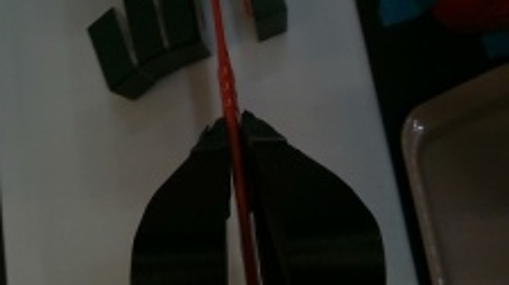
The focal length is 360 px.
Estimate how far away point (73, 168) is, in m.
0.259
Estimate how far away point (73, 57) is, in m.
0.269
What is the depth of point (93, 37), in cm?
22.9
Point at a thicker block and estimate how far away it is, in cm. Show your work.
Location: (186, 44)
Endpoints: (164, 21), (195, 13)
Apparent size = √((195 - 164)² + (21 - 13)²) = 32 px
Real size ≈ 1.9 cm
Distance from the camera = focal length · real size / apparent size = 360 · 1.9 / 32 = 21.4 cm
